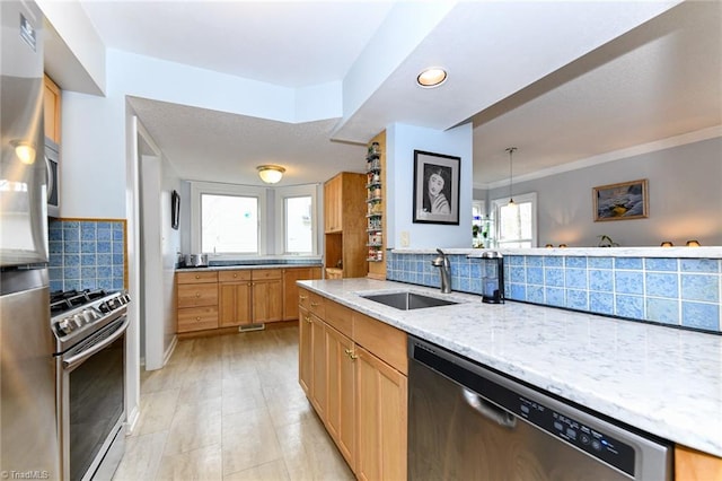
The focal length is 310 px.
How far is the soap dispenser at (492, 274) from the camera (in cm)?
139.4
